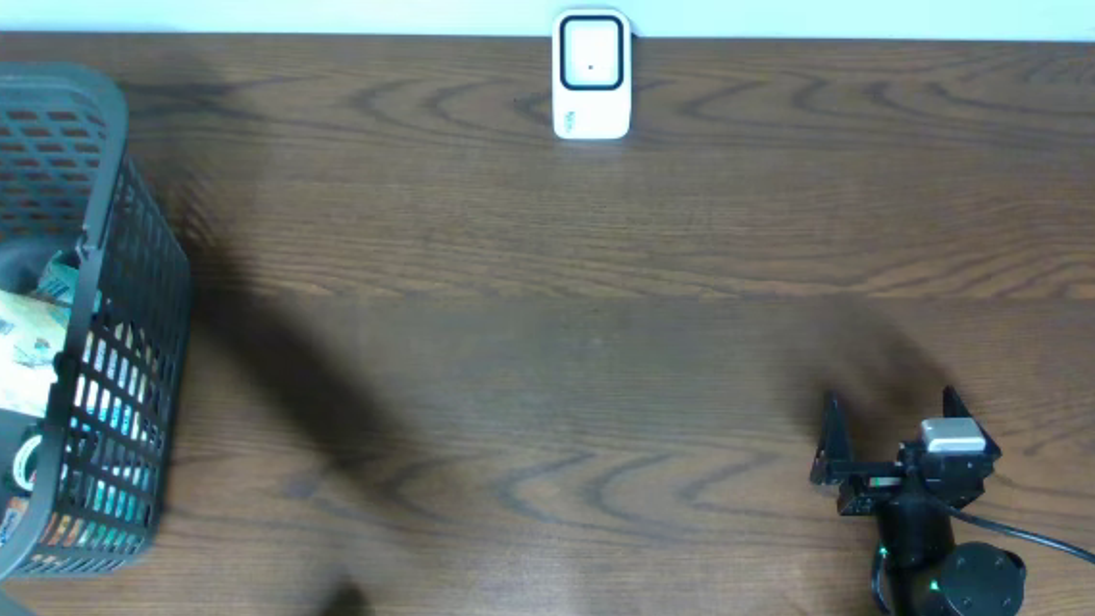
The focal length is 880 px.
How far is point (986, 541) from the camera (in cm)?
60.6
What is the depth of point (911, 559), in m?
0.677
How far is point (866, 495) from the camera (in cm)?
69.8
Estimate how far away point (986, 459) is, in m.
0.708
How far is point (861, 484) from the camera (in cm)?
69.3
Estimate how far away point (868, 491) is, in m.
0.692
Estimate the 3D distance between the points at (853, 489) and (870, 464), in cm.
2.4
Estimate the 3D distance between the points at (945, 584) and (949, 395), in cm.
20.7
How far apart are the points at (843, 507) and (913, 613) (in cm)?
10.1
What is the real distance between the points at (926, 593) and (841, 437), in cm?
14.2
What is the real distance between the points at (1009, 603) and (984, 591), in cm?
1.7
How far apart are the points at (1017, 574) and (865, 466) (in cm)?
13.7
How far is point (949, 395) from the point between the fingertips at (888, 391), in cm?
4.9
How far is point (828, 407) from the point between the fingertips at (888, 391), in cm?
5.4
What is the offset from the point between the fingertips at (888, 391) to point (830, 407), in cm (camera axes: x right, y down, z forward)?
-5.4, 1.3, -1.2
